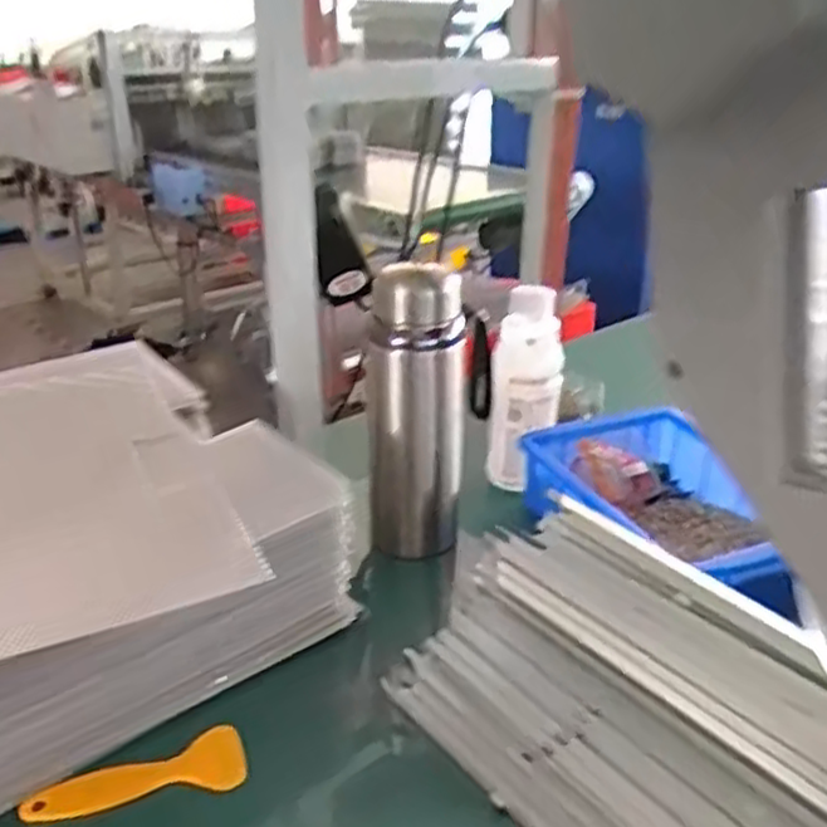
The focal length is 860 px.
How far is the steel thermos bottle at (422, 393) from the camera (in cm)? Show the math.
Opposite edges: (418, 263), (410, 558)
Real size: about 25.2 cm
Size in pixels = sqrt((418 - 410)^2 + (558 - 263)^2) = 295 px
Depth = focal length * real size / size in pixels = 860 * 25.2 / 295 = 73.5 cm
